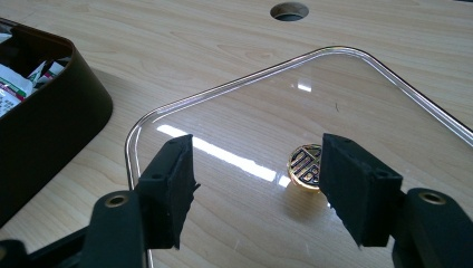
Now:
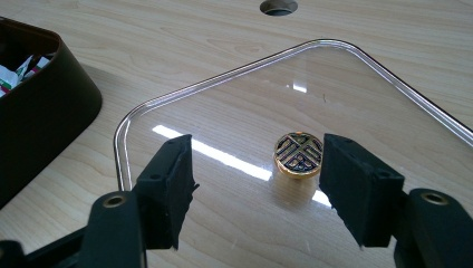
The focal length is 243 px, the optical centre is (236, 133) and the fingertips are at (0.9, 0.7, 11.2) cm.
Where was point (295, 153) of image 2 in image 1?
[309, 166]
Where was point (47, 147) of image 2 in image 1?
[59, 154]
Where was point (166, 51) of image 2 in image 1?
[177, 57]
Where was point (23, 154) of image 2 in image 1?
[37, 161]
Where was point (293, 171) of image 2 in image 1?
[308, 185]
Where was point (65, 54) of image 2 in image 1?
[78, 61]
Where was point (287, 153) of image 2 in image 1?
[301, 166]
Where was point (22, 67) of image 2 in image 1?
[36, 73]
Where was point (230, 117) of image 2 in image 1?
[241, 125]
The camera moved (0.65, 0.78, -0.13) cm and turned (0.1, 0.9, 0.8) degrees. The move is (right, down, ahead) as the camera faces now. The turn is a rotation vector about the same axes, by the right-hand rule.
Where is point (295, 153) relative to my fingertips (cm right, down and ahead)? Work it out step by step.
Same point in image 1: (309, 166)
Lens distortion: small
Without the rotation = (309, 166) rotated by (-0.1, -0.9, -0.8) degrees = (305, 165)
Parallax in y = 165 - 153 = 12 px
Pixels from centre = 165 - 133 = 32 px
Depth = (focal length * move down - pixels from centre * move ahead) / parallax = (243 * 0.78 - 32 * (-0.13)) / 12 = (189.54 - (-4.16)) / 12 = 193.7 / 12 = 16.1 cm
Right of the camera = (x - centre x) * depth / focal length = (295 - 236) * 16.1 / 243 = 3.9 cm
Down from the camera = (y - centre y) * depth / focal length = (153 - 133) * 16.1 / 243 = 1.3 cm
Offset = (right, down, depth) - fingertips = (3.9, 1.3, 16.1) - (0.9, 0.7, 11.2) = (3.0, 0.6, 4.9) cm
Between the fingers? no
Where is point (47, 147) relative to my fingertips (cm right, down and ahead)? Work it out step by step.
Same point in image 1: (59, 154)
Lens distortion: small
Without the rotation = (59, 154) rotated by (-0.1, -0.9, -0.8) degrees = (53, 157)
Parallax in y = 157 - 147 = 10 px
Pixels from centre = 157 - 133 = 24 px
Depth = (focal length * move down - pixels from centre * move ahead) / parallax = (243 * 0.78 - 24 * (-0.13)) / 10 = (189.54 - (-3.12)) / 10 = 192.66 / 10 = 19.3 cm
Right of the camera = (x - centre x) * depth / focal length = (47 - 236) * 19.3 / 243 = -15.0 cm
Down from the camera = (y - centre y) * depth / focal length = (147 - 133) * 19.3 / 243 = 1.1 cm
Offset = (right, down, depth) - fingertips = (-15.0, 1.1, 19.3) - (0.9, 0.7, 11.2) = (-15.9, 0.4, 8.1) cm
Between the fingers? no
